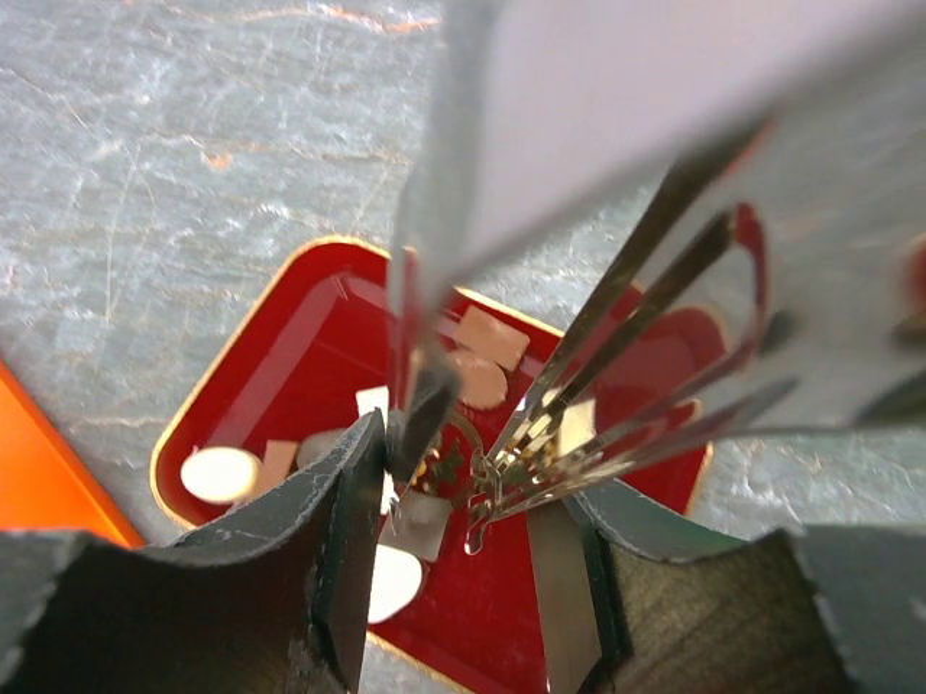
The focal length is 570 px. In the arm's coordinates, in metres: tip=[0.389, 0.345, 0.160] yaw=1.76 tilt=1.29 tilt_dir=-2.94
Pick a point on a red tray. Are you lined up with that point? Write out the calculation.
Red tray: at (287, 375)
Where the gripper would land if lowered vertically: (461, 506)
Offset right in the picture ≈ -0.094 m
Offset up in the picture ≈ 0.070 m
Picture right, in the arm's axes = (cos(yaw), sin(yaw)) = (cos(1.76), sin(1.76)) = (-0.188, 0.982)
Picture up, in the arm's axes = (-sin(yaw), cos(yaw)) = (-0.982, -0.188)
Move = offset right × picture right + offset up × picture up = -0.094 × (-0.188, 0.982) + 0.070 × (-0.982, -0.188) = (-0.051, -0.105) m
Goal = tip + move = (0.389, 0.345) + (-0.051, -0.105) = (0.338, 0.240) m
Length of the move = √((-0.051)² + (-0.105)²) = 0.117 m
Lined up (within 0.02 m)? 0.117 ≥ 0.02, so no
